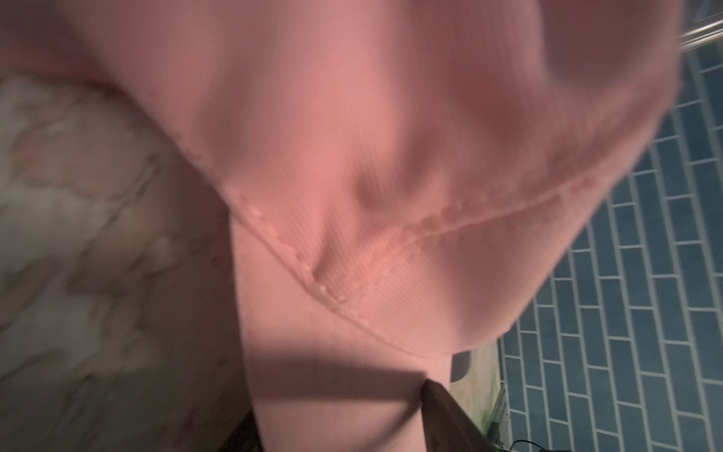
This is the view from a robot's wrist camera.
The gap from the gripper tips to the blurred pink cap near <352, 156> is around 0.08 m.
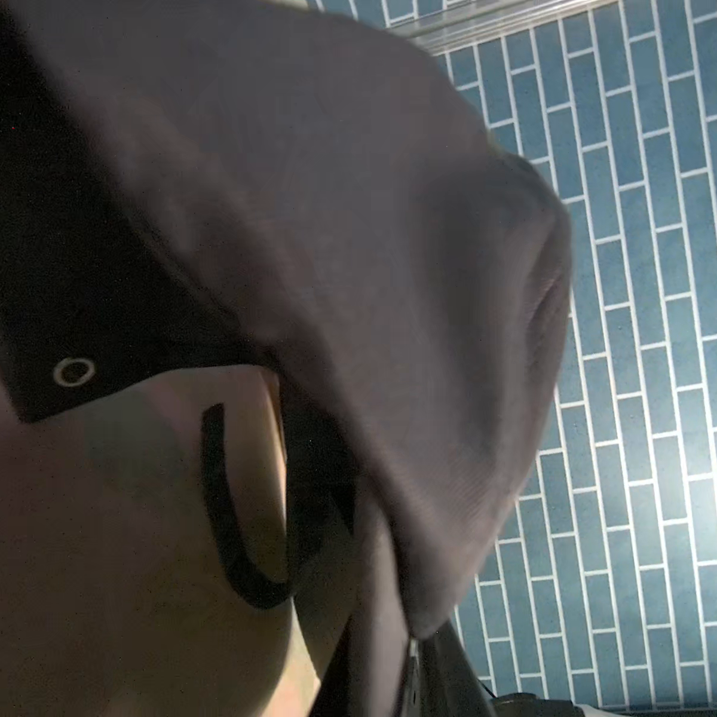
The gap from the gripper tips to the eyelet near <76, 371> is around 0.09 m.
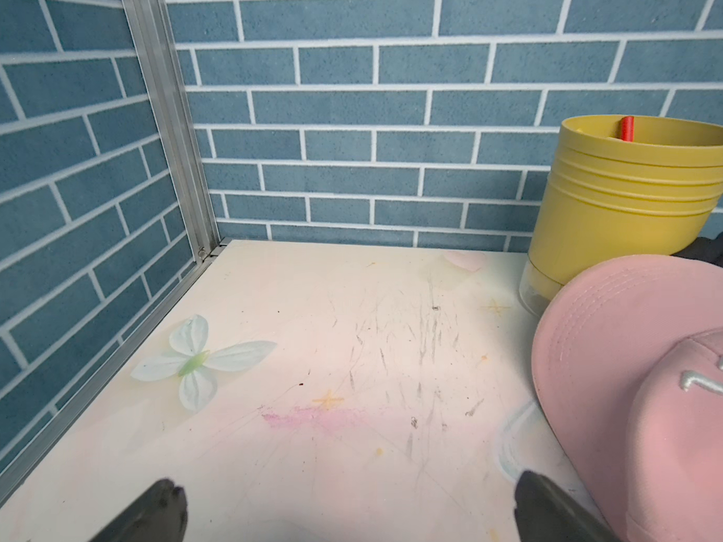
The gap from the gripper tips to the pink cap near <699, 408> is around 0.17 m.
